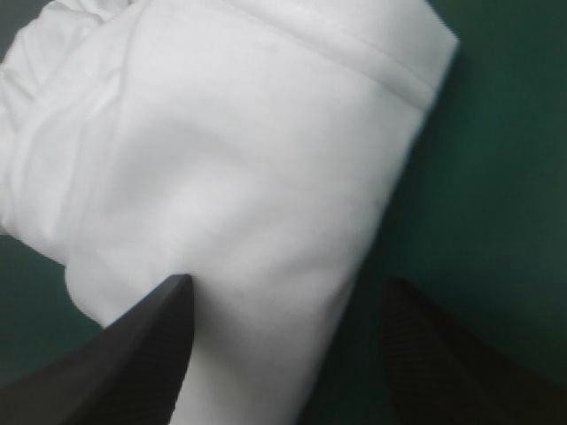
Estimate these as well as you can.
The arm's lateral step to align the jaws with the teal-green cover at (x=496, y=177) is 0.050 meters to the right.
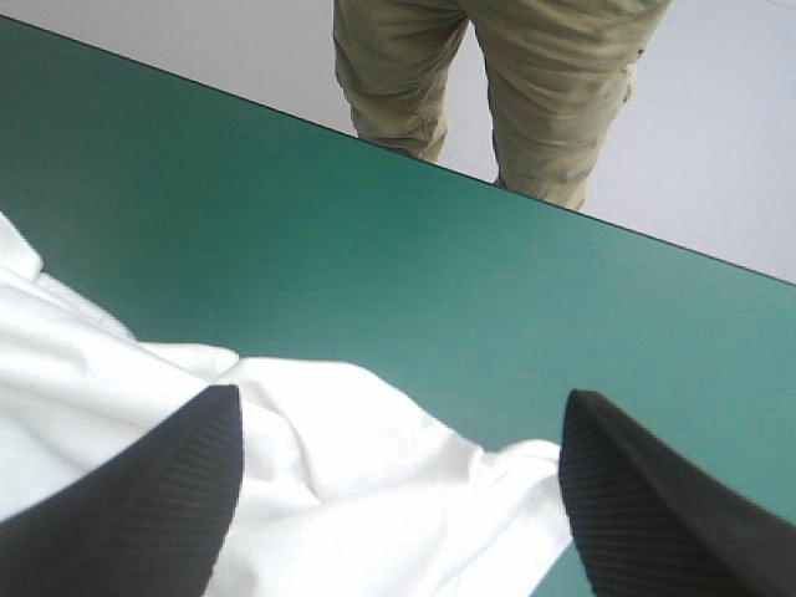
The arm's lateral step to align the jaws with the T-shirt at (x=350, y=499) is 0.023 meters to the left.
